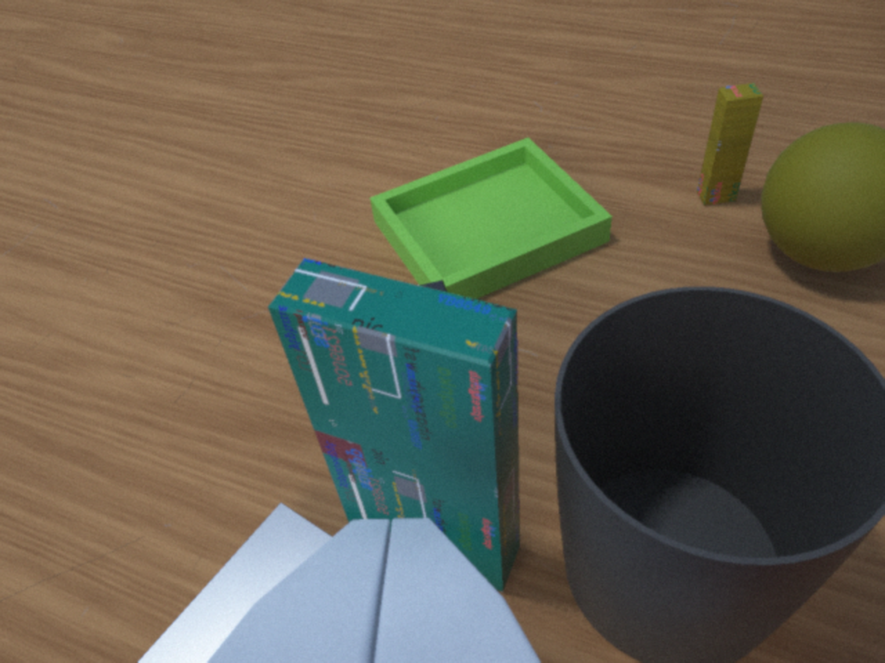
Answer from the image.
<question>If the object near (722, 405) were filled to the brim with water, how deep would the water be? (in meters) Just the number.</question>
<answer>0.084</answer>
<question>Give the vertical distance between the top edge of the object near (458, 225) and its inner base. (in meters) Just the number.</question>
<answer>0.010</answer>
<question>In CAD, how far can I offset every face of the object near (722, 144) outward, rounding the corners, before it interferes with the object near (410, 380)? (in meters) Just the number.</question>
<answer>0.191</answer>
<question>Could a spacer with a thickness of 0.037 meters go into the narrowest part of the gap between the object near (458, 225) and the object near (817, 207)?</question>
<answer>Yes</answer>
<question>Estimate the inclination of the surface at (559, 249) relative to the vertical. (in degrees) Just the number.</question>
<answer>0</answer>
